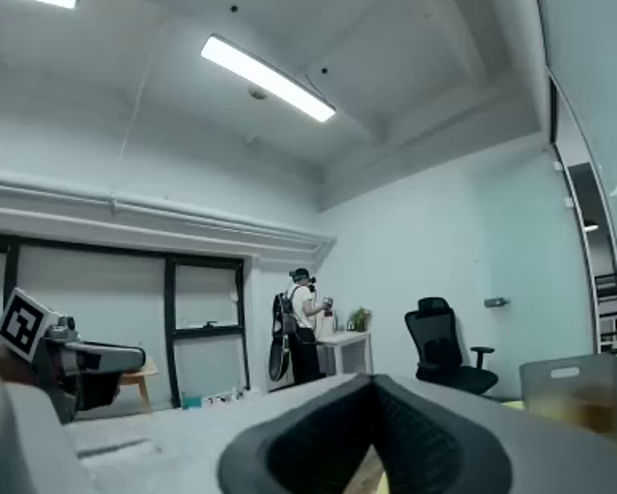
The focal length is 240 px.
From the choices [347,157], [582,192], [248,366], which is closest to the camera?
[582,192]

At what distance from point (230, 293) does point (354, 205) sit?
2089mm

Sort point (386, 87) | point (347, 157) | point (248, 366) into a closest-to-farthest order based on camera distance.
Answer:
1. point (386, 87)
2. point (248, 366)
3. point (347, 157)

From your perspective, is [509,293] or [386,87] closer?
[509,293]

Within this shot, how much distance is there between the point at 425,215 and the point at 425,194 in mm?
250

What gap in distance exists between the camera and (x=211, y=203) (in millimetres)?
3054

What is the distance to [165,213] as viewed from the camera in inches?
92.30

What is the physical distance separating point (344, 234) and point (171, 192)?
2.29 m

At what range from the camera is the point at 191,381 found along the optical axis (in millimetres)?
2696

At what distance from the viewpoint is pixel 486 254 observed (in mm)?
1878

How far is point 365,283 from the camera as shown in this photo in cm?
308.7

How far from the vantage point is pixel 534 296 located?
4.825 feet

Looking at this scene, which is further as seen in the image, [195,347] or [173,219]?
[195,347]

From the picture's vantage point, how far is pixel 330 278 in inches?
142.93

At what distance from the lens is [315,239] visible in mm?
3478

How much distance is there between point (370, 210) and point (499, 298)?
196.3 cm

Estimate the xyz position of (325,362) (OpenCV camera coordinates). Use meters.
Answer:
(0.206, 1.804, 3.586)

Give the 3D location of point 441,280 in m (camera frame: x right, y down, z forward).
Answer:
(1.378, 0.352, 2.238)

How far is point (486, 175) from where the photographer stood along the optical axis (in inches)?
76.35

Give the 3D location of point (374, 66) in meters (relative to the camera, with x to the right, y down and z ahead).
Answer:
(0.633, -2.051, 2.306)

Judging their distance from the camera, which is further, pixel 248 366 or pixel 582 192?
pixel 248 366

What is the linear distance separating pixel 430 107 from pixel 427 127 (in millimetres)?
299

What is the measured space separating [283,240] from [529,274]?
3088mm
